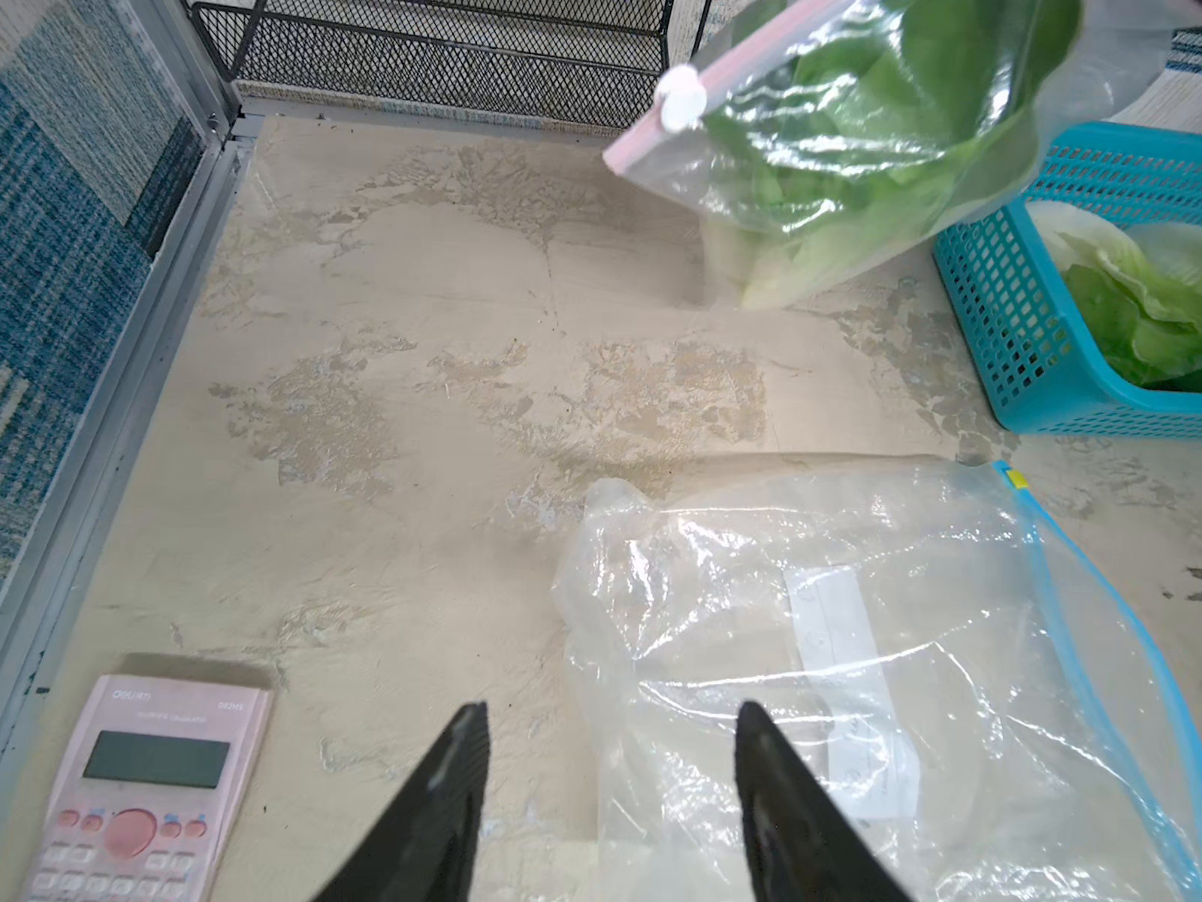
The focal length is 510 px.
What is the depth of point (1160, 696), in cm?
33.6
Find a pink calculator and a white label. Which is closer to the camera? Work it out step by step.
Pink calculator: pixel (158, 759), depth ≈ 24.2 cm
White label: pixel (874, 768), depth ≈ 29.5 cm
Comparison: 24.2 < 29.5
Answer: pink calculator
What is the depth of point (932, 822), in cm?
28.7
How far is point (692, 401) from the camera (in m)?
0.383
